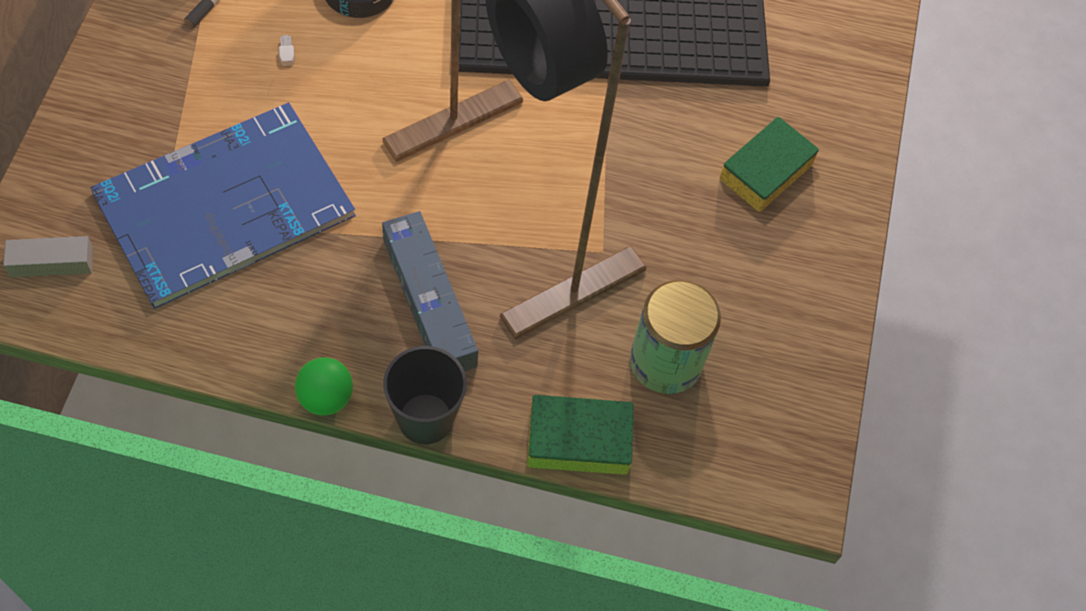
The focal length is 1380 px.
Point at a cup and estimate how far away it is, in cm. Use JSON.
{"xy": [425, 392], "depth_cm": 134.9}
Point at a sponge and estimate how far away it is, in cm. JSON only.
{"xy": [580, 434], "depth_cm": 131.3}
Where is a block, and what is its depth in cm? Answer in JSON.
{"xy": [48, 257], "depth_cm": 137.1}
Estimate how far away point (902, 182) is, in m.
2.313
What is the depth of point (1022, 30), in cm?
248.2
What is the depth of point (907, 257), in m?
2.246
